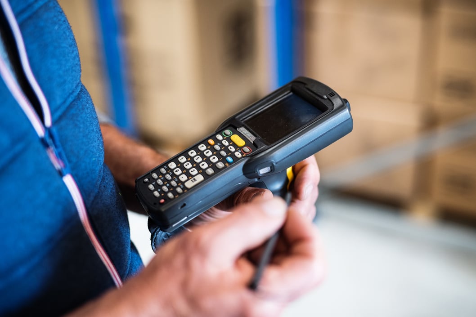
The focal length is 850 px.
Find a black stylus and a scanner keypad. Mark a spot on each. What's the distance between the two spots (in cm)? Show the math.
Black stylus: at (267, 253), depth ≈ 61.6 cm
Scanner keypad: at (197, 164), depth ≈ 78.4 cm
Difference in the image plane ≈ 8.6 cm
Depth difference = 78.4 − 61.6 = 16.8 cm
Total distance = √(difference in the image plane² + depth difference²) = √(8.6² + 16.8²) = 18.9 cm
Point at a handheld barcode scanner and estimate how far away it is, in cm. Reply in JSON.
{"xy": [246, 151], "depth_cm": 78.4}
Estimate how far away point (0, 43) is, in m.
0.641
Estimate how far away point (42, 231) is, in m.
0.649
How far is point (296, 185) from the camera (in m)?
0.809
